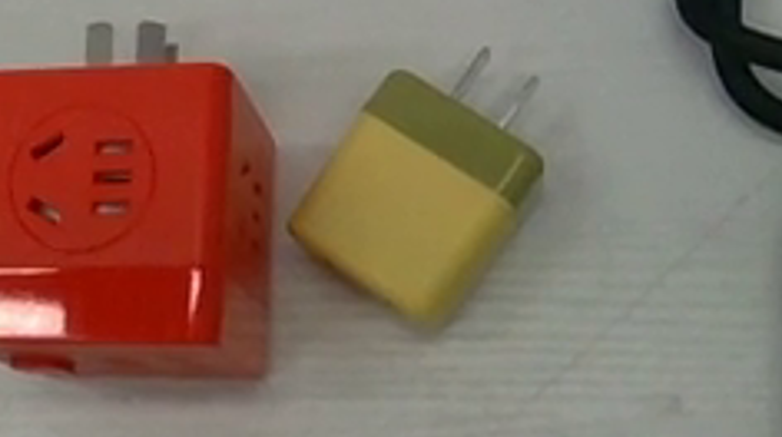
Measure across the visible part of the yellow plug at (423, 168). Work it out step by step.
True span ≈ 4.2 cm
Endpoints: (356, 124), (516, 230)
Apparent span = √((516 − 356)² + (230 − 124)²) = 192 px
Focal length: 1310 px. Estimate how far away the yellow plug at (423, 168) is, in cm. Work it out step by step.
Depth = focal length × true span / apparent span = 1310 × 4.2 / 192 = 28.7 cm
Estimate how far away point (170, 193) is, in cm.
26.1
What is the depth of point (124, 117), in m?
0.27
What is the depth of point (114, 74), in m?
0.27
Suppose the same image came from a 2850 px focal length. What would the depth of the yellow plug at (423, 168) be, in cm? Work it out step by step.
Depth = focal length × true span / apparent span = 2850 × 4.2 / 192 = 62.3 cm
